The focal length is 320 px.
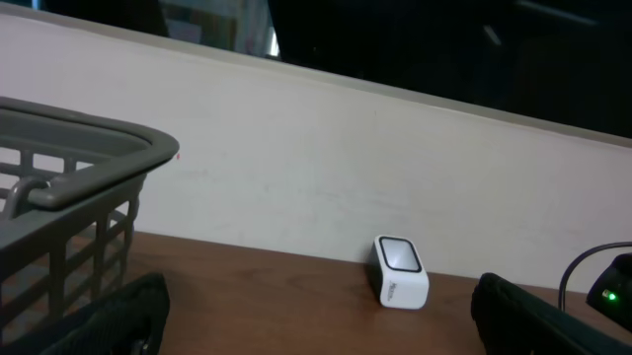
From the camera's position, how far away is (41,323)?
0.517ft

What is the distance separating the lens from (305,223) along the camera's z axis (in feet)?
2.164

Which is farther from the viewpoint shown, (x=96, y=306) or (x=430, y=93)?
(x=430, y=93)

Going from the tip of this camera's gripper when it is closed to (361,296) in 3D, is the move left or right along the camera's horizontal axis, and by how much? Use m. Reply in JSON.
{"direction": "right", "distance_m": 0.079}

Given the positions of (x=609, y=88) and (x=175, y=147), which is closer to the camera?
(x=175, y=147)

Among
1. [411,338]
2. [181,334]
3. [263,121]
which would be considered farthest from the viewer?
[263,121]

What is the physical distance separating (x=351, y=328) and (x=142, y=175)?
409mm

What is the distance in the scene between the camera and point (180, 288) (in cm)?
49.6

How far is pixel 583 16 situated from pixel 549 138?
251 mm

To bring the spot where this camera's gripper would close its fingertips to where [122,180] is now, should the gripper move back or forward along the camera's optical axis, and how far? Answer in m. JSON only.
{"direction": "forward", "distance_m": 0.072}

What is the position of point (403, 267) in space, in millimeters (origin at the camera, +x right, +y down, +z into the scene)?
(152, 161, 576)

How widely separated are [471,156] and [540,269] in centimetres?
34.9

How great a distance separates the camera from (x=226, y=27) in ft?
1.945

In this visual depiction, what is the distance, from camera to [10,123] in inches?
10.37

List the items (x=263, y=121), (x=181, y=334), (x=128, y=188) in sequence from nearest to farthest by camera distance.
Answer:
(x=128, y=188)
(x=181, y=334)
(x=263, y=121)

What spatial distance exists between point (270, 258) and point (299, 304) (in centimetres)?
13.8

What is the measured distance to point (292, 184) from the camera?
636 mm

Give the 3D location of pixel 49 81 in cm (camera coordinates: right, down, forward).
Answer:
(-46.6, -16.8, 54.9)

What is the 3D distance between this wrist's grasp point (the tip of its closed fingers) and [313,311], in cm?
45.3

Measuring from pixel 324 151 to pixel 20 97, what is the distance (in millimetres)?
541

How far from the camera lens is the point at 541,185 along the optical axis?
692 millimetres

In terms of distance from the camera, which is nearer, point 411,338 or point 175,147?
point 175,147

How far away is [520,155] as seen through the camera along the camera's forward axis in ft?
2.190

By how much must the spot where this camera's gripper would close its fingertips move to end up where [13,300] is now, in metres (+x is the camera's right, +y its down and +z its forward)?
(-0.126, 0.017, 0.037)

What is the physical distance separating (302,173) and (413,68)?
305mm

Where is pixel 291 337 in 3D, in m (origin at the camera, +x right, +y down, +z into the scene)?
(-0.038, 0.224, 0.449)

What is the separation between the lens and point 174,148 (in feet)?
0.759
